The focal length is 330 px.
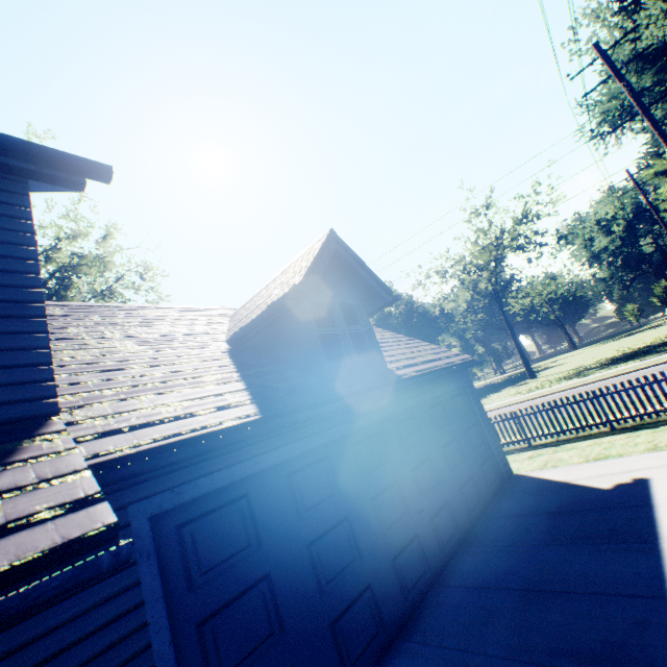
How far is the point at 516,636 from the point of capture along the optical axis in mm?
4035

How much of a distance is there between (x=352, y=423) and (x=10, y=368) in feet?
14.8

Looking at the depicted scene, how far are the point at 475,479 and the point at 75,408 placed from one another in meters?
8.21

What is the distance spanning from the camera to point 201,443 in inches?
137

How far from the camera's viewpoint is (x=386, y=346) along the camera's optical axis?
393 inches

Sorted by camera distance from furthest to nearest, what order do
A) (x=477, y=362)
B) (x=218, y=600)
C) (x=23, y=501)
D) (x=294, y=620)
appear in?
(x=477, y=362) > (x=294, y=620) > (x=218, y=600) > (x=23, y=501)

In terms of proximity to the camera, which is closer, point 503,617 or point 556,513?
point 503,617

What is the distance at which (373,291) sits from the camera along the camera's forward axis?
7.92 m

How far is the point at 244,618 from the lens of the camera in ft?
11.6

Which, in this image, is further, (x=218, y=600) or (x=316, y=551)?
(x=316, y=551)

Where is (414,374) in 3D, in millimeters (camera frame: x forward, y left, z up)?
(7555, -1830, -933)

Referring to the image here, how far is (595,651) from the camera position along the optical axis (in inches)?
137

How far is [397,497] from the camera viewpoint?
594cm

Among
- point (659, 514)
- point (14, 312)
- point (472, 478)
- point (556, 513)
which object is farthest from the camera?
point (472, 478)

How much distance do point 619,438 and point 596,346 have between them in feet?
197

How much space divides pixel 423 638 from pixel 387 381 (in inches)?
151

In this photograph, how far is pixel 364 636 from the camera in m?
4.39

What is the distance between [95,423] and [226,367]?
2447 millimetres

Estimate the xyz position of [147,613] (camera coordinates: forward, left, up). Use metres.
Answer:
(2.97, 1.66, -2.50)

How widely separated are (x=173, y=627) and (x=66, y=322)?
606 cm

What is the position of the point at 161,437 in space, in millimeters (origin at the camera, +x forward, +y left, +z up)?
(3492, 1806, -1086)

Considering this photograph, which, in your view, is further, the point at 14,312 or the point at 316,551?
the point at 316,551

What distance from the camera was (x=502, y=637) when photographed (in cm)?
409
